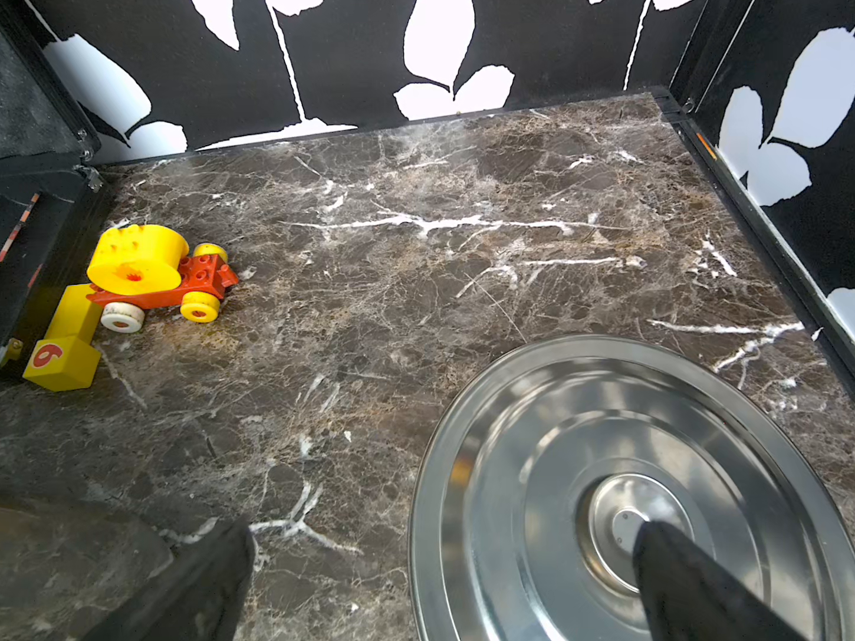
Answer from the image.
Question: Estimate the left/right move needed to align the gripper with the lid at (x=594, y=435).
Options: left: 101 mm | right: 101 mm
Answer: right: 101 mm

Question: Give the horizontal offset in the image from the fingertips to the yellow-and-red toy vehicle at (x=142, y=270).
Options: right: 225 mm | left: 225 mm
Answer: left: 225 mm

Question: Along the gripper's axis, how far is the lid at (x=594, y=435) ahead of the jaws?
Options: 137 mm | 66 mm | 95 mm
Answer: 137 mm

Question: How much further along its pointing direction must the tool tip go to reach the level of the yellow-and-red toy vehicle at (x=142, y=270)?
Options: 216 mm | 412 mm
Answer: 216 mm

